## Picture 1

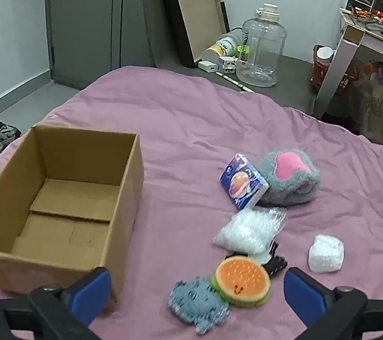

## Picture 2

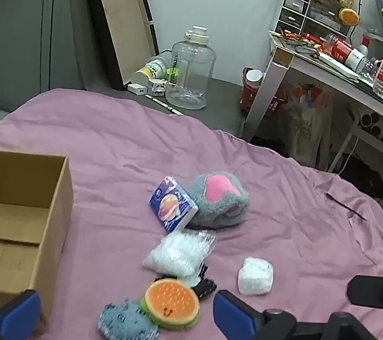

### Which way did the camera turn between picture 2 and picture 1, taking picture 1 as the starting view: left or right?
right

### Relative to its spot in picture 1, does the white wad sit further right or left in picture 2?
left

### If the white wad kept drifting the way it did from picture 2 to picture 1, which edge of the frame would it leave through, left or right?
right

